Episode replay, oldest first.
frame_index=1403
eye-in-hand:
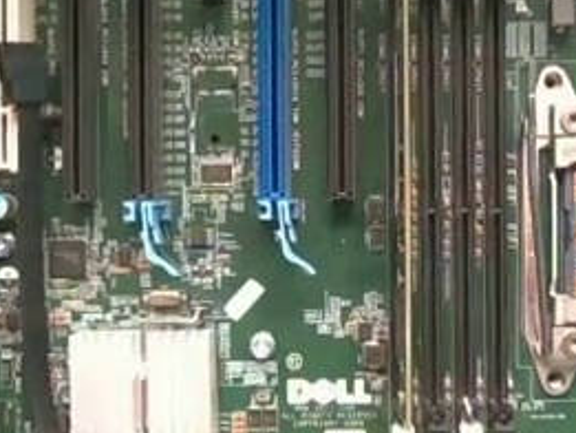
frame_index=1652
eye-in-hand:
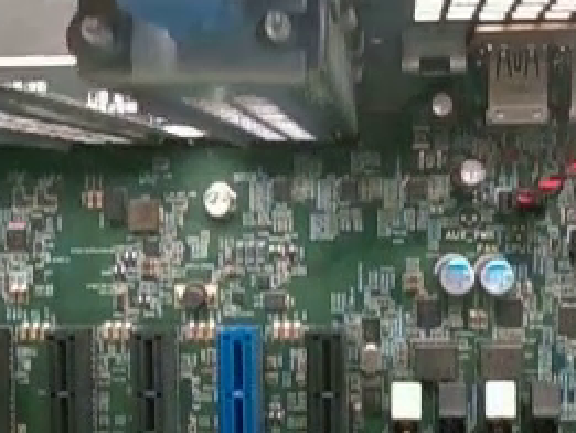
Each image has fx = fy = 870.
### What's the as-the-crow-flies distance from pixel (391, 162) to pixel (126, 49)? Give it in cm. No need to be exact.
11 cm

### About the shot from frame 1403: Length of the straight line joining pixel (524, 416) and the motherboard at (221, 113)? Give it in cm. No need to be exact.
14 cm

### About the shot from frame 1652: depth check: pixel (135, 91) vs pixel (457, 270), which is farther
pixel (457, 270)

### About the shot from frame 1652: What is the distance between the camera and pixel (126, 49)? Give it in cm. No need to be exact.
10 cm

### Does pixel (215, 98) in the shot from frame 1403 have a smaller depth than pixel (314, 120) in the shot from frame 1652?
no

